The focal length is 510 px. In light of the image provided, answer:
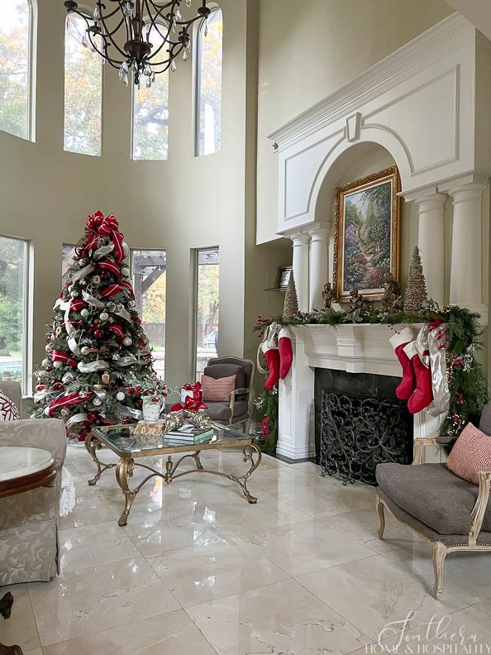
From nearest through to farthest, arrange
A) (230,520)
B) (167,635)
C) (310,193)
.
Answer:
1. (167,635)
2. (230,520)
3. (310,193)

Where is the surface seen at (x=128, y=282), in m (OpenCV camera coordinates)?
(-1.42, -0.55, 6.21)

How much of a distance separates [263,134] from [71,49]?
3163 millimetres

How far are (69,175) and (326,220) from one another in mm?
3836

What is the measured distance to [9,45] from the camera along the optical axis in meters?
6.65

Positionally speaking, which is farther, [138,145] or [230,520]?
[138,145]

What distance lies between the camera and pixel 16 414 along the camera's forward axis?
3.50 metres

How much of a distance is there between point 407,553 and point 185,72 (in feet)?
23.2

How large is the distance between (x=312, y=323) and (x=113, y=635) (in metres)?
3.30

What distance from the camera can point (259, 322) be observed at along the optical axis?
570 cm

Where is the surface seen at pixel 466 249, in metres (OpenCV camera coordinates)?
(1.66, -0.59, 3.83)

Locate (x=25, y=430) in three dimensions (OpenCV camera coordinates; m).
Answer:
(-1.28, 0.60, 2.98)

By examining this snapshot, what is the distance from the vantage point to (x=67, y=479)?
3.37 m

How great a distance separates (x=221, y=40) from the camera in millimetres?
7213

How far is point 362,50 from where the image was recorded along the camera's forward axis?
4877 millimetres

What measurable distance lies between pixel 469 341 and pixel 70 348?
4.22 metres

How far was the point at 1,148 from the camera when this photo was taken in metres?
6.35

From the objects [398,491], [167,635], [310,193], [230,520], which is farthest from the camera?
[310,193]

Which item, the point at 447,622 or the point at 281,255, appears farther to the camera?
the point at 281,255

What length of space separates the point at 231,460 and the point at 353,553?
2.31 m

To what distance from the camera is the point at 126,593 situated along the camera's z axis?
8.45 ft

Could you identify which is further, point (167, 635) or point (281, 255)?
point (281, 255)

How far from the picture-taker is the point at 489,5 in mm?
2195
